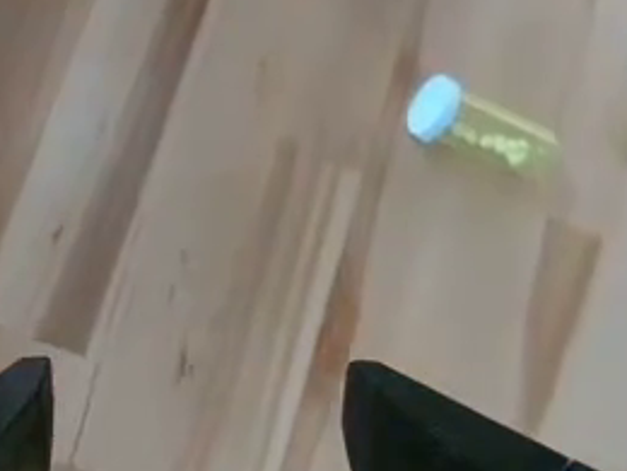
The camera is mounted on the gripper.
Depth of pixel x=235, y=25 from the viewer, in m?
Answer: around 0.331 metres
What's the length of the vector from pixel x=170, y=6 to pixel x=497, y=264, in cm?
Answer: around 18.1 centimetres
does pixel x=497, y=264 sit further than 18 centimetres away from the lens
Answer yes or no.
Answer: yes
